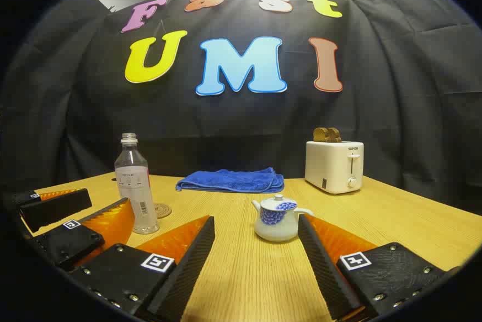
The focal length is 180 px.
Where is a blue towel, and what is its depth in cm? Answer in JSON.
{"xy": [262, 181], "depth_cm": 56.0}
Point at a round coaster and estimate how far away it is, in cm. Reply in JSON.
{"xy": [162, 207], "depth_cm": 35.6}
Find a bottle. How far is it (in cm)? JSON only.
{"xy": [130, 163], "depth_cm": 22.8}
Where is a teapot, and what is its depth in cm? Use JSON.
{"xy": [277, 210], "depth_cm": 23.6}
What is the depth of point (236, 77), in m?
0.64
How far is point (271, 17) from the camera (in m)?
0.65
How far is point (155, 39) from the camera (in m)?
0.59
